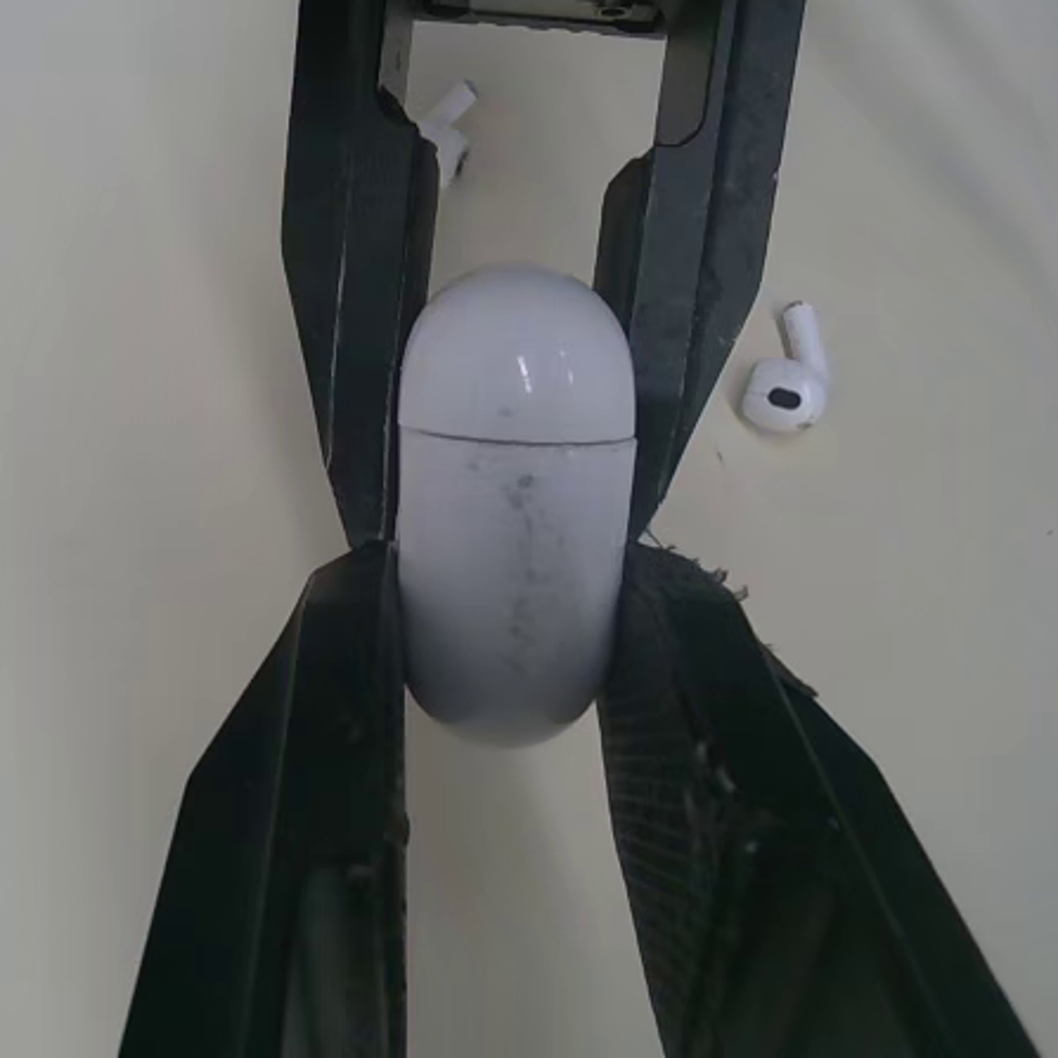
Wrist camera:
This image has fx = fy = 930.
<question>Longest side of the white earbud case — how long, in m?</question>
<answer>0.043m</answer>
